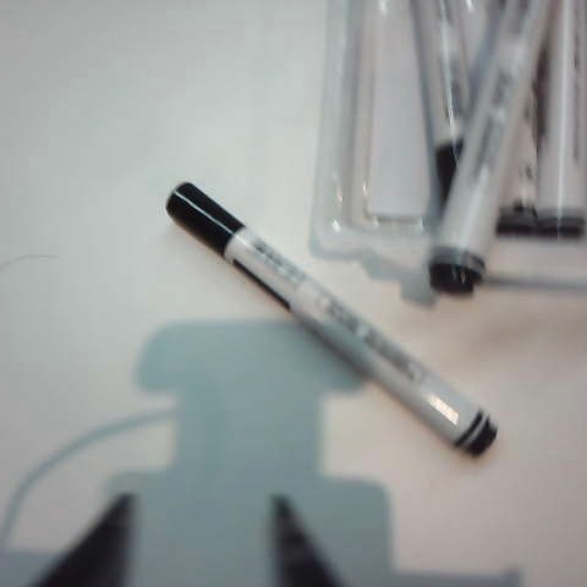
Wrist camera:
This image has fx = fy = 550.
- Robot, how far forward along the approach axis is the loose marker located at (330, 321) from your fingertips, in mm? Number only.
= 101
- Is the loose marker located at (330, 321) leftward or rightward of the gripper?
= right
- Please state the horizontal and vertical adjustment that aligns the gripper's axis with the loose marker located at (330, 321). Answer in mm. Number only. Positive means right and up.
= (35, -23)
